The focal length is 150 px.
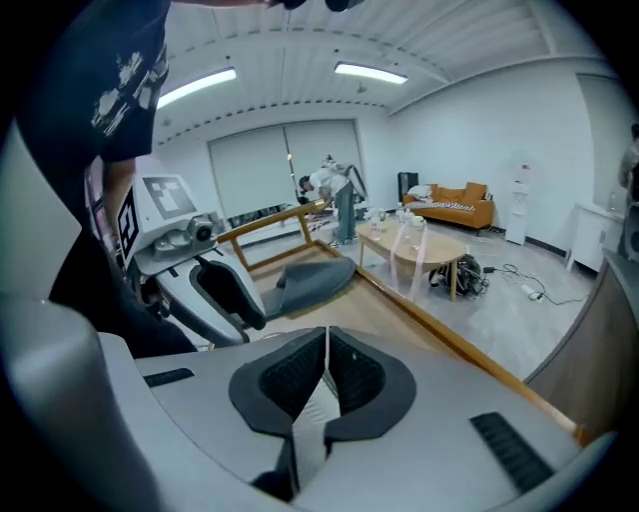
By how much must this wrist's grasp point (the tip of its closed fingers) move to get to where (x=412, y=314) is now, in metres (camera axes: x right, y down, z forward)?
(0.113, 0.023, 0.063)

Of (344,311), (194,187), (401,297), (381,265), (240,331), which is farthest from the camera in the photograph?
(194,187)

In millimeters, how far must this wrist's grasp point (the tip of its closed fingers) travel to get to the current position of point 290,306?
149

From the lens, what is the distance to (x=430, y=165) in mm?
2545

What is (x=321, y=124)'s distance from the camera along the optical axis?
279.8cm

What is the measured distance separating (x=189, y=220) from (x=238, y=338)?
12.8 centimetres

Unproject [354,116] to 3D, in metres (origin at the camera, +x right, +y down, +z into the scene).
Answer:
(0.605, -3.194, 2.750)

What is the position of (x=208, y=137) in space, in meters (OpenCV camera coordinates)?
(-2.519, -2.447, 2.175)

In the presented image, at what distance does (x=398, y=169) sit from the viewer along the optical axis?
3.408 m

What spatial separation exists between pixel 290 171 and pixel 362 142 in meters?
1.823

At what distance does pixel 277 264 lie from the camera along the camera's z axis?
446 millimetres

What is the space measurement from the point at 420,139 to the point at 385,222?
2.833m

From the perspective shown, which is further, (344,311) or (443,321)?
(443,321)

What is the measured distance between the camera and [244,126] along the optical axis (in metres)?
2.320

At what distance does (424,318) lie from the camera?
15.5cm

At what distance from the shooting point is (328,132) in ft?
9.541

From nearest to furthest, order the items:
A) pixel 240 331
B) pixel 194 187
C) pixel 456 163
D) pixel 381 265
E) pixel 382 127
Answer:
pixel 240 331 < pixel 381 265 < pixel 456 163 < pixel 194 187 < pixel 382 127

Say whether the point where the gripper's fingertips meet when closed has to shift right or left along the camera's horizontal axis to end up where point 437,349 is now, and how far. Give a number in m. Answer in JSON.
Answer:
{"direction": "right", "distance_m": 0.124}

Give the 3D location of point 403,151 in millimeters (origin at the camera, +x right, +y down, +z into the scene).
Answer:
(1822, -2502, 3030)

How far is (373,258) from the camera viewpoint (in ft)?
5.717

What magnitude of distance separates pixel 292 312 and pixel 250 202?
3443 millimetres

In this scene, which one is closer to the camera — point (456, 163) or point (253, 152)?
point (456, 163)

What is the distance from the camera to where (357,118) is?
2.766 meters

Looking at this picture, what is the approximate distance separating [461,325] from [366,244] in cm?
90.3

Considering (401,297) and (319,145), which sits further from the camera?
(319,145)

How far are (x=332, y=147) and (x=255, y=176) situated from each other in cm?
186.7

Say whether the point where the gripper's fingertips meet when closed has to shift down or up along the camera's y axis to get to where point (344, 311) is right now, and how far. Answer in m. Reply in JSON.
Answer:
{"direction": "down", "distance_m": 0.032}
